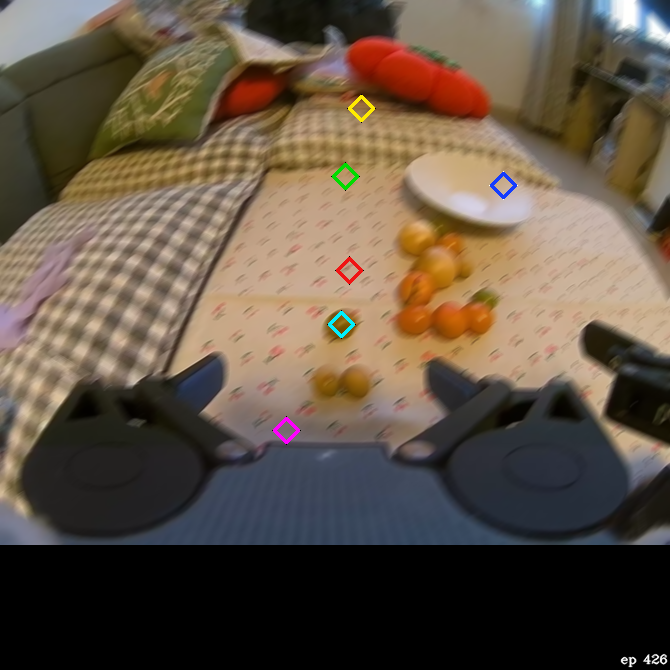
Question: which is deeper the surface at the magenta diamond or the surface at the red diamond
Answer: The surface at the red diamond.

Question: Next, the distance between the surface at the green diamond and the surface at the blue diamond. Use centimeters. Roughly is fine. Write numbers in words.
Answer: Twenty-eight centimetres.

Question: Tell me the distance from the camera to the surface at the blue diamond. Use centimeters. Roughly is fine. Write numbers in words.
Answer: Forty-six centimetres.

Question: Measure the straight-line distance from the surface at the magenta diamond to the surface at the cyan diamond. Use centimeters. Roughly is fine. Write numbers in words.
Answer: Twelve centimetres.

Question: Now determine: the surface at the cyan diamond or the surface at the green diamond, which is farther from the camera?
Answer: The surface at the green diamond.

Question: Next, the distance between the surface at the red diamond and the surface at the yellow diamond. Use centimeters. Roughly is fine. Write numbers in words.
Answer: Forty-four centimetres.

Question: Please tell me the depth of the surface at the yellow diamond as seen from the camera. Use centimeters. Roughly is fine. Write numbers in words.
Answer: Sixty-one centimetres.

